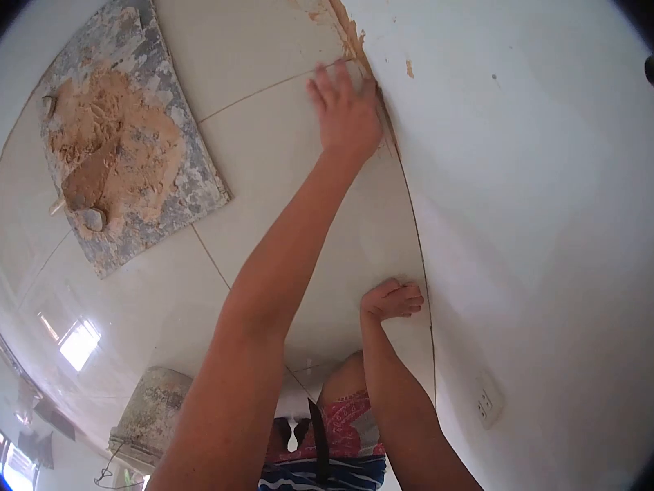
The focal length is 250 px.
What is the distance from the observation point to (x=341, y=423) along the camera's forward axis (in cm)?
41.6

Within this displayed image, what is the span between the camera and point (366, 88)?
1.053 ft

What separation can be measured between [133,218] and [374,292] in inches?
19.99

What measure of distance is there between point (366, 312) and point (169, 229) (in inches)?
16.41

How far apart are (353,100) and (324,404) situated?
1.907 feet

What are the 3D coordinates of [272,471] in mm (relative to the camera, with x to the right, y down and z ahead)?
(-68, 286, 216)

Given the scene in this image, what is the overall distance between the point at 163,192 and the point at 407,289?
502 mm

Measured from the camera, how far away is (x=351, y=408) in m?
0.435

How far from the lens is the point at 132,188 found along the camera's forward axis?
0.361 meters

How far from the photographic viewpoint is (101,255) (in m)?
0.403

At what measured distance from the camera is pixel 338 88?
0.308 meters

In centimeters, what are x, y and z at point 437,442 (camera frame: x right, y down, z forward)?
(14.3, 24.7, 22.2)

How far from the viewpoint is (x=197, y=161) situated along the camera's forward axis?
1.189 feet

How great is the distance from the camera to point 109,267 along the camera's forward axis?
0.420 meters

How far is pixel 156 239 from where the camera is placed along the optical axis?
41.0 cm

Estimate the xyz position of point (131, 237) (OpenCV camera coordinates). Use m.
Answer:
(-0.396, -0.021, 0.397)

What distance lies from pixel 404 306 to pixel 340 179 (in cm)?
30.8
